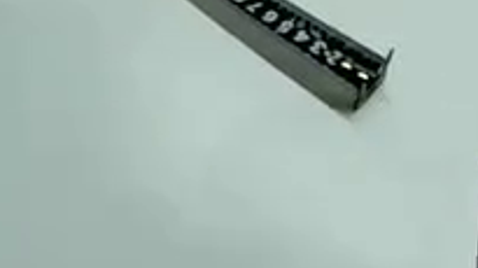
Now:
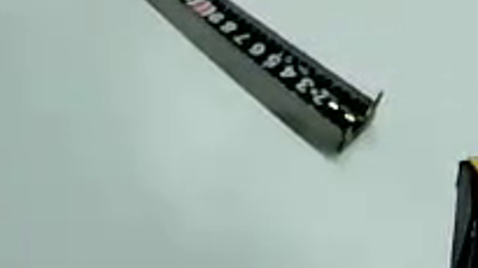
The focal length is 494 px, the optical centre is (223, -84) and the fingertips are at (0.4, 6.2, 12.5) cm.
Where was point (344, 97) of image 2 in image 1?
[357, 57]
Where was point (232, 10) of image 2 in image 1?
out of view
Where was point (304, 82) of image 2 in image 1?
[317, 45]
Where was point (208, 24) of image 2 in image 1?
out of view
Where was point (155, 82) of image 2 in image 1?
[161, 62]
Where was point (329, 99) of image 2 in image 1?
[343, 59]
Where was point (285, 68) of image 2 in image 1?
[298, 33]
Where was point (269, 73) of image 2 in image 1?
[282, 38]
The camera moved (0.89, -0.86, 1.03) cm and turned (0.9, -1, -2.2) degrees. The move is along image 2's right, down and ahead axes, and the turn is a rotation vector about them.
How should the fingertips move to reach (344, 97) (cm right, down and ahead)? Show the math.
Match in image 1: (357, 57)
Lens distortion: too large to triangulate
Depth by eye ≈ 20.0 cm
Right of the camera ≈ 5.3 cm
Down from the camera ≈ 7.9 cm
Offset = (right, down, depth) - fingertips = (5.3, 7.9, 20.0) - (0.4, 6.2, 12.5) = (4.9, 1.7, 7.5) cm
Is that point where the fingertips would close? no
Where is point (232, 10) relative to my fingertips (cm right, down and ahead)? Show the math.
Match in image 1: out of view, so can't triangulate
Depth by eye ≈ 24.9 cm
Right of the camera = (x - centre x) * depth / focal length = (232 - 223) * 24.9 / 494 = 0.5 cm
Down from the camera = (y - centre y) * depth / focal length = (10 - (-84)) * 24.9 / 494 = 4.7 cm
Offset = (right, down, depth) - fingertips = (0.5, 4.7, 24.9) - (0.4, 6.2, 12.5) = (0.1, -1.5, 12.4) cm
Is that point where the fingertips would close? no
